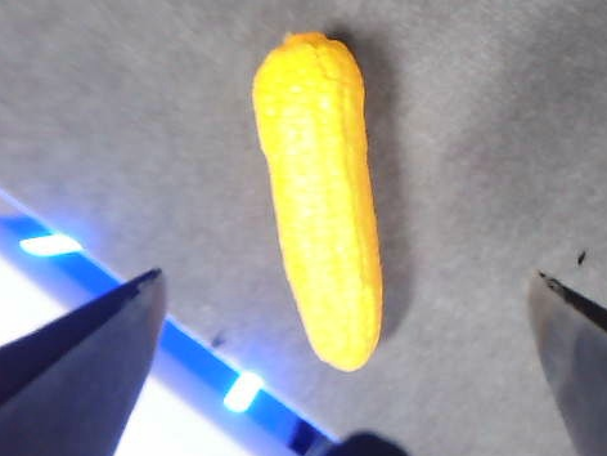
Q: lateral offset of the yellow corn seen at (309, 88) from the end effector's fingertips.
left 0.7 inches

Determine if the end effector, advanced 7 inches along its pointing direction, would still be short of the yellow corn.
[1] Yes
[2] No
2

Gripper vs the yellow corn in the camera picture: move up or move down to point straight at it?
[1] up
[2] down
1

